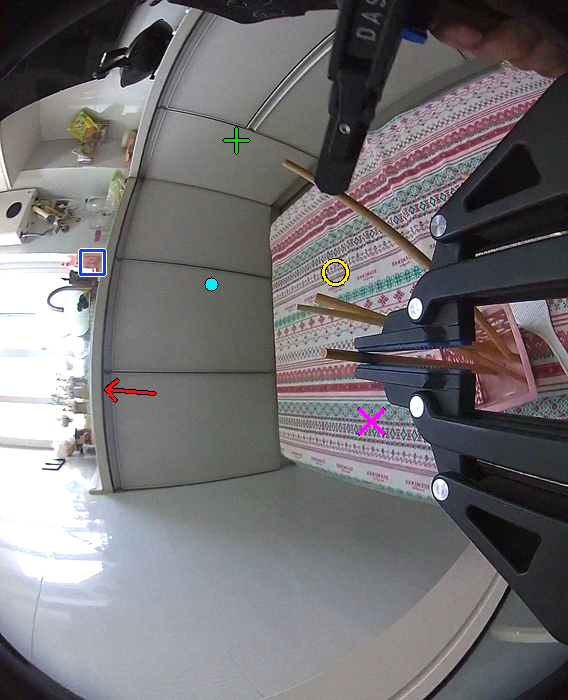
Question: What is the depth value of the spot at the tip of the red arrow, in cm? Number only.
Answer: 70.7

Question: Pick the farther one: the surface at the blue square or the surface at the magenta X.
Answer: surface at the blue square

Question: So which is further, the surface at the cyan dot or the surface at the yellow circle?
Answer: surface at the cyan dot

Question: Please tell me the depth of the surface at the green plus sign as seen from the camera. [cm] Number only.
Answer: 72.4

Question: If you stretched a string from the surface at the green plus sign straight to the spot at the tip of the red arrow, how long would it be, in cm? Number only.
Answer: 97.5

